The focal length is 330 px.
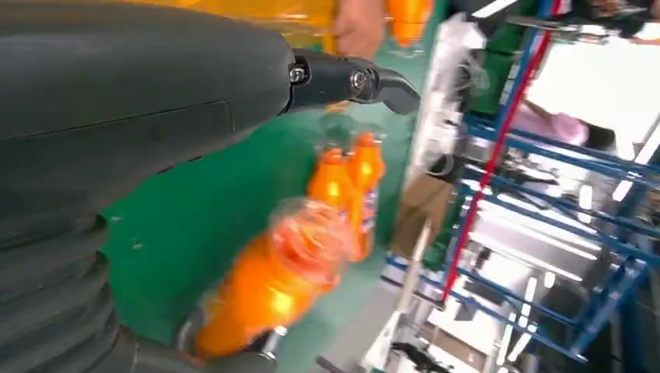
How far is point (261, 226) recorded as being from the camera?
0.503 metres

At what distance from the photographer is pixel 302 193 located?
0.563 metres

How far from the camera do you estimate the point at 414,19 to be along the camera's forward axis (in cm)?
55.4

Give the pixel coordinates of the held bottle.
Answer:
[268, 291]
